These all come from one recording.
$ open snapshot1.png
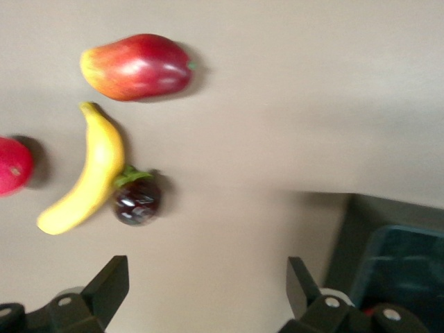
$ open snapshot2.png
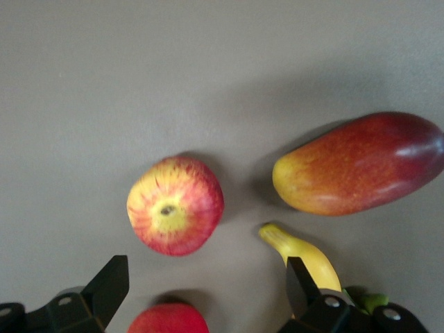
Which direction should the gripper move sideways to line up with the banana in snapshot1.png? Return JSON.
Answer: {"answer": "left"}
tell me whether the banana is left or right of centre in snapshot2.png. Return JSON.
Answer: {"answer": "right"}
